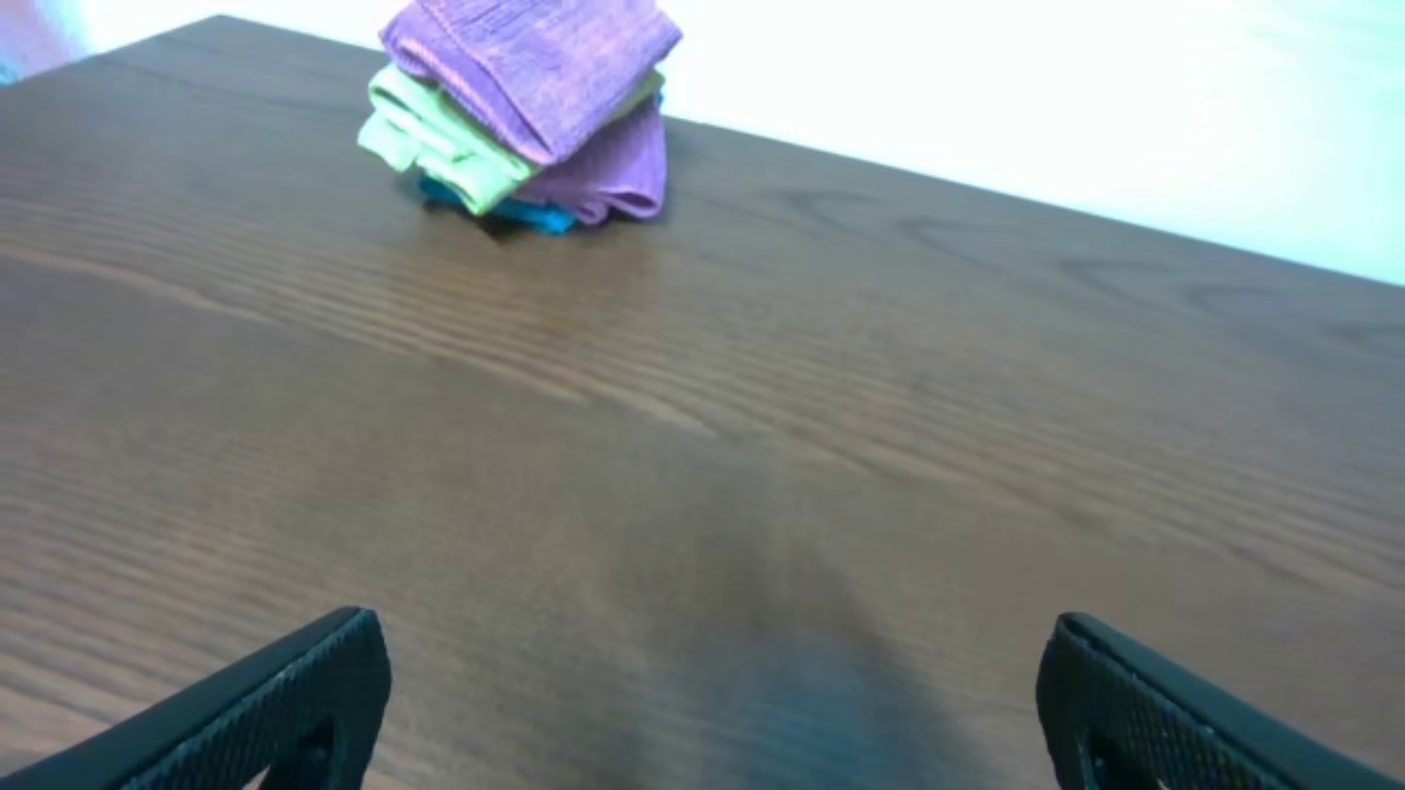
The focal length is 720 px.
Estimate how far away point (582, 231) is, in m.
0.438
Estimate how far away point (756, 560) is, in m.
0.280
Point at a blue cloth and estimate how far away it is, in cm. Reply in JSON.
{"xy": [549, 218], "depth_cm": 42.4}
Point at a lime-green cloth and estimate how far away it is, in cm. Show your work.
Pixel: (422, 132)
Endpoints: (371, 96), (510, 192)
Span in the image = √((510 − 371)² + (192 − 96)²) = 169 px
Real span ≈ 8.9 cm
Depth = focal length × real span ÷ span in the image = 720 × 8.9 ÷ 169 = 37.9 cm
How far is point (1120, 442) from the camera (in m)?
0.366
